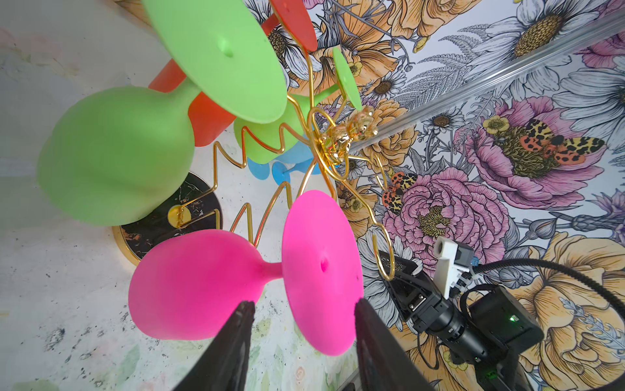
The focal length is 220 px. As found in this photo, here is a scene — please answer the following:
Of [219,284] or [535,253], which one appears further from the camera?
[535,253]

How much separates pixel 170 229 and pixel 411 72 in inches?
28.72

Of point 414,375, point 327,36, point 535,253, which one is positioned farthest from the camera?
point 535,253

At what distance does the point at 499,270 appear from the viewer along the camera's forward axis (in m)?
0.634

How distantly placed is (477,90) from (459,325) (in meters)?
0.711

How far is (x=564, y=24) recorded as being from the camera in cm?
59.1

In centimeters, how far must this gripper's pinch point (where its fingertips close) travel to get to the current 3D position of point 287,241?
3.0

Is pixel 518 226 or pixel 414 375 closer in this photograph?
pixel 414 375

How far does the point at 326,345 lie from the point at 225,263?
8.2 cm

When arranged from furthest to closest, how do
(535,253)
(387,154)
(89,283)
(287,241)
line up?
(387,154), (535,253), (89,283), (287,241)

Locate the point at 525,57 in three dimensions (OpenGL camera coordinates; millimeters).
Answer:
(664, 365, -660)

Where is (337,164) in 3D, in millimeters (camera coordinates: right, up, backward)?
(31, 21, -206)

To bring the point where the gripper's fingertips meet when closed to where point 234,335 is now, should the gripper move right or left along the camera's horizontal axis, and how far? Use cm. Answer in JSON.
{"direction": "left", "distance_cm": 2.2}

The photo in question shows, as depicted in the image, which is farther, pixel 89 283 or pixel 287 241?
pixel 89 283

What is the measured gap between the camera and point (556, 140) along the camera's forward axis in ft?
2.006

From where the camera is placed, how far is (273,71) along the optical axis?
0.128m

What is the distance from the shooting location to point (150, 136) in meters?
0.130

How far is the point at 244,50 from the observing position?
115 millimetres

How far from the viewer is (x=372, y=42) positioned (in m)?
0.553

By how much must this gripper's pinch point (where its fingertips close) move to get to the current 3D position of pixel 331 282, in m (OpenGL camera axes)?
(0.015, 0.003, -0.026)

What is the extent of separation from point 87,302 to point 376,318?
0.334 metres

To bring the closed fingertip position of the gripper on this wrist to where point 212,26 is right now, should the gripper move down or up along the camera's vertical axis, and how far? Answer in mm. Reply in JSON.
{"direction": "up", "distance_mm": 120}

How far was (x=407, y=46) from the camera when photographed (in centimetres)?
58.0

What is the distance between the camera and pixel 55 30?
0.303 meters

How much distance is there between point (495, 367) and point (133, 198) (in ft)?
1.665

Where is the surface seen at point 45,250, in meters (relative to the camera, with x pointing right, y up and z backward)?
(-0.282, -0.064, -0.239)

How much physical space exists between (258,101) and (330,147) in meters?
0.097
